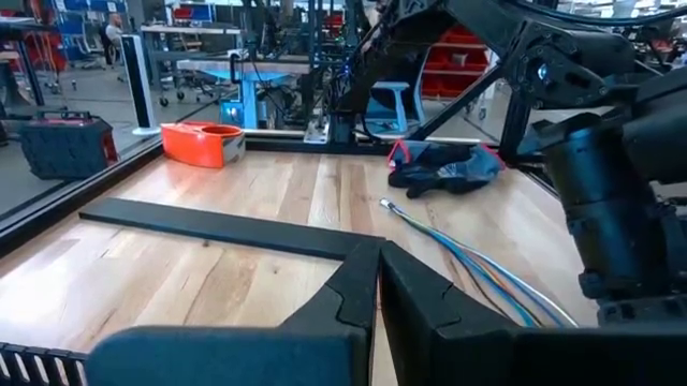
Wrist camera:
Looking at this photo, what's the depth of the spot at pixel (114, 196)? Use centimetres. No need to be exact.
52 centimeters
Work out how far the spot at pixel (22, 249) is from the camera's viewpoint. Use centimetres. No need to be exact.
39 centimeters
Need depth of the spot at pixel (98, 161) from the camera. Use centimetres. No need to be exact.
263 centimeters
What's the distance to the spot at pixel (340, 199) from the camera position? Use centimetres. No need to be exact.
55 centimeters
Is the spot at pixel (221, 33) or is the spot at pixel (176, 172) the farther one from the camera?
the spot at pixel (221, 33)
